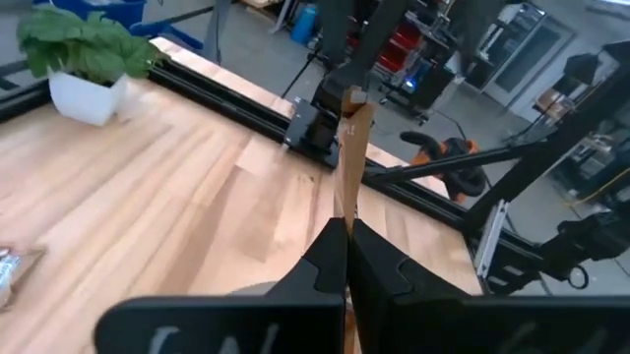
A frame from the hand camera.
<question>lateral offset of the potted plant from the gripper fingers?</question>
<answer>left 10.7 inches</answer>
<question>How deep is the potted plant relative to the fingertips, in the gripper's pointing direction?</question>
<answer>approximately 11.2 inches</answer>
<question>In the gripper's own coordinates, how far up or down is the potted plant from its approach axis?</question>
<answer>up 2.7 inches</answer>
